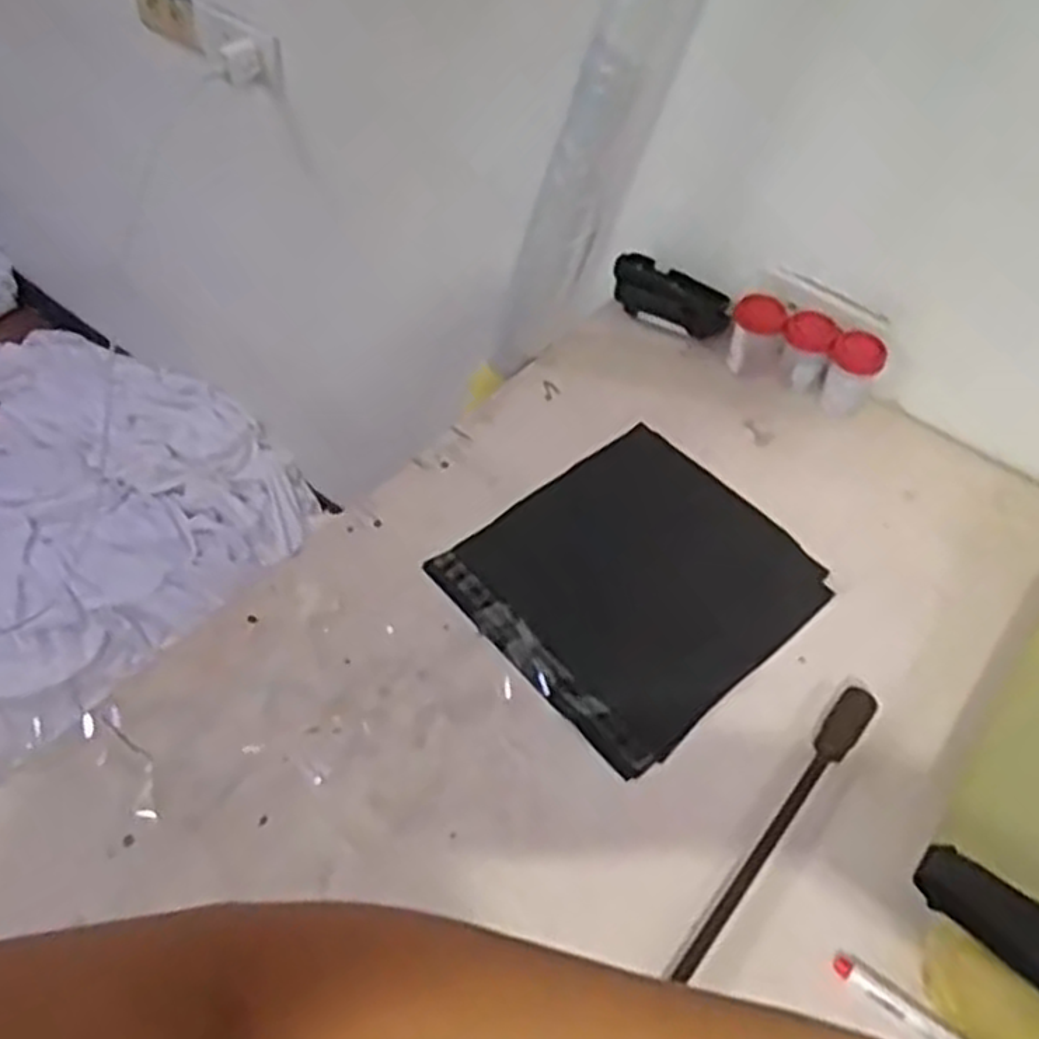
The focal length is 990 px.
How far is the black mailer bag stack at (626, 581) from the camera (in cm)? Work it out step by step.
Edges: (538, 487), (730, 693)
Actual size ≈ 20.9 cm
Size in pixels = √((730 - 538)² + (693 - 487)²) = 282 px
Distance from the camera = focal length × actual size / size in pixels = 990 × 20.9 / 282 = 73.4 cm
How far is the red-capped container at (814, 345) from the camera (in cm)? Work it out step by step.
Edges: (819, 311), (790, 388)
Actual size ≈ 7.2 cm
Size in pixels = √((819 - 790)² + (388 - 311)²) = 82 px
Distance from the camera = focal length × actual size / size in pixels = 990 × 7.2 / 82 = 86.9 cm
